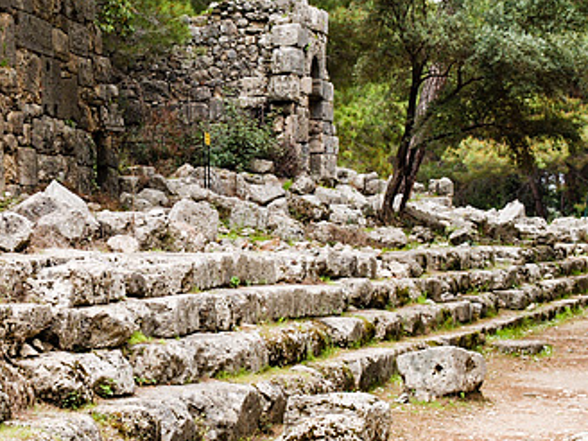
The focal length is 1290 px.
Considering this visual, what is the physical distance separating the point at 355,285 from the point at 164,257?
3.19 metres

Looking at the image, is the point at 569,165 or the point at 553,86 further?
the point at 569,165

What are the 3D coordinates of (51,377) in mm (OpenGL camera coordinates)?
(-1454, -938, -7586)

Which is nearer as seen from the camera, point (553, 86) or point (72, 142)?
point (72, 142)

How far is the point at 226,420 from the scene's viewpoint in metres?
8.87

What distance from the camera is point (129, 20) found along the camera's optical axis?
65.4ft

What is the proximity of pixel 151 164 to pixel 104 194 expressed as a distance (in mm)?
4536

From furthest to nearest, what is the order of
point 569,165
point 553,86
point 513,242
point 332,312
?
1. point 569,165
2. point 513,242
3. point 553,86
4. point 332,312

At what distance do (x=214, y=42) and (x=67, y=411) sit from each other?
55.1 feet

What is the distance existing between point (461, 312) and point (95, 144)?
570 centimetres

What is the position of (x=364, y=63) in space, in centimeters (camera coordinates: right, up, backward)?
(115, 258, -2178)

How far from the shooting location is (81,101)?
58.2 ft

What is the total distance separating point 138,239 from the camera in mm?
12439

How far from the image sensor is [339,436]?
7847 mm

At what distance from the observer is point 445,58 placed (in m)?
20.8

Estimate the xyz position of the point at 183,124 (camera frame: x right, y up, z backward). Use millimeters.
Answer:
(-1996, 1729, -23330)

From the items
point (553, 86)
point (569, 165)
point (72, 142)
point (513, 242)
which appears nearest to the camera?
point (72, 142)

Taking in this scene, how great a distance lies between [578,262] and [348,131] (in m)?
18.3

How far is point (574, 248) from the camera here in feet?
88.4

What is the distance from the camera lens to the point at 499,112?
2162 centimetres

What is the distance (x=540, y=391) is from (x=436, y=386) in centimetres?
158

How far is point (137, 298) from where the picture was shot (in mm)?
9701

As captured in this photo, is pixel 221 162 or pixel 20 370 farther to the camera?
pixel 221 162
